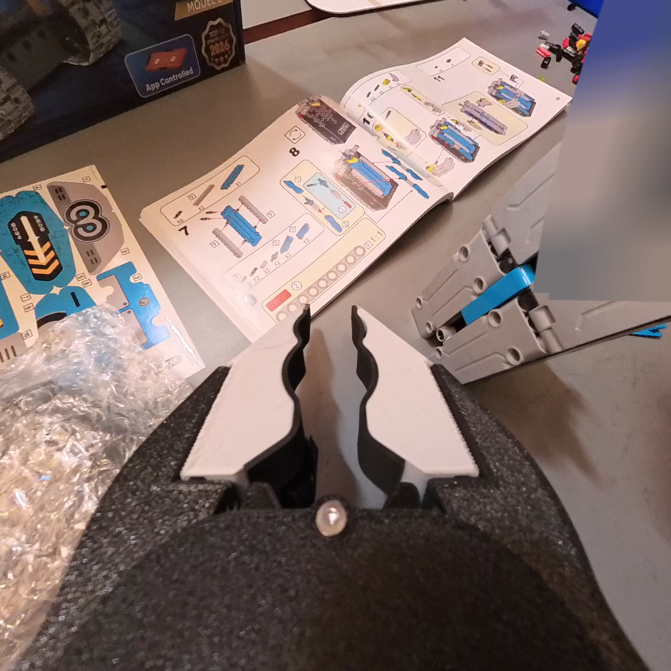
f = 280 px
Estimate how far from the lens the spot at pixel x=240, y=462 is.
A) 0.09 meters
B) 0.14 meters
C) 0.06 meters
C

Which is the more distant of the spot at pixel x=151, y=216 and the spot at pixel x=487, y=131?
A) the spot at pixel x=487, y=131
B) the spot at pixel x=151, y=216
A

The spot at pixel x=520, y=278 is how far from the camera?
A) 0.10 meters
B) 0.03 meters
C) 0.05 meters
D) 0.19 meters
A

Please report the distance between the lens and the spot at pixel x=156, y=402.
A) 0.07 meters
B) 0.12 meters
C) 0.04 meters
B

Between the spot at pixel x=151, y=216 and the spot at pixel x=487, y=131, how far is it?
A) 0.12 meters
B) 0.27 meters
C) 0.57 meters
D) 0.06 meters
B

Which of the spot at pixel x=157, y=30 or the spot at pixel x=272, y=16 is the shorter distance from the camera?
A) the spot at pixel x=272, y=16
B) the spot at pixel x=157, y=30
B

Quick check: how far is the spot at pixel x=157, y=30 from the spot at pixel x=272, y=16?
A) 0.10 meters
B) 0.15 meters
B

